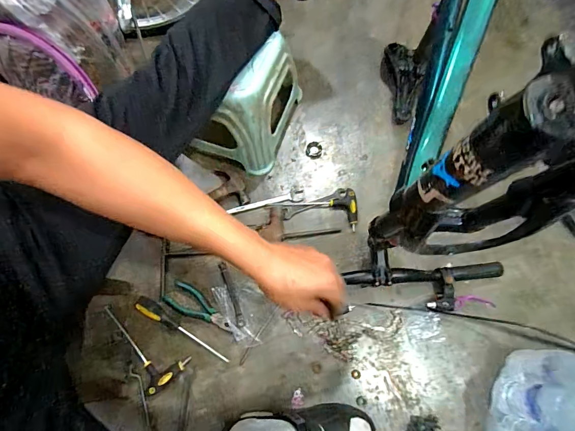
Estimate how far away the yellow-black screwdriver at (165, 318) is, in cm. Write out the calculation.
Edge pixels: (134, 303), (229, 360)
Actual size parallel to the image plane ≈ 22.3 cm
Size in pixels = √((229 - 134)² + (360 - 303)²) = 111 px
Focal length ≈ 360 px
Distance = focal length · actual size / size in pixels = 360 · 22.3 / 111 = 72.3 cm
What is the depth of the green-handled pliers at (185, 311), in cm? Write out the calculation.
Edge pixels: (169, 295), (225, 331)
Actual size parallel to the image plane ≈ 13.9 cm
Size in pixels = √((225 - 169)² + (331 - 295)²) = 67 px
Distance = focal length · actual size / size in pixels = 360 · 13.9 / 67 = 74.7 cm
